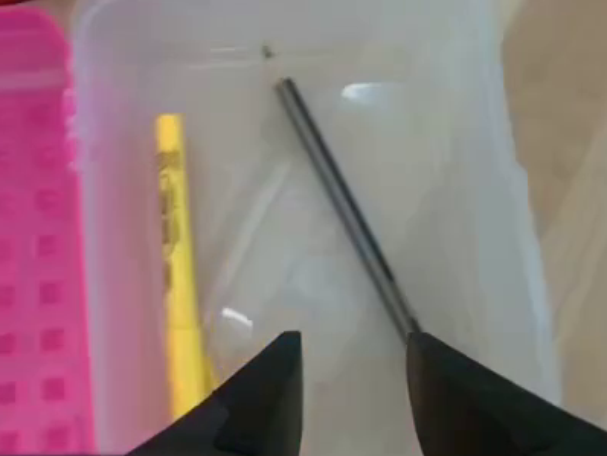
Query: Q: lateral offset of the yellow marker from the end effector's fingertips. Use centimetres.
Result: To line the gripper up with the yellow marker, it needs to move 4.9 cm to the left.
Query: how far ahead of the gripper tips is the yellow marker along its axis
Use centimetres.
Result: The yellow marker lies ahead of the gripper tips, along the gripper axis, by 4.1 cm.
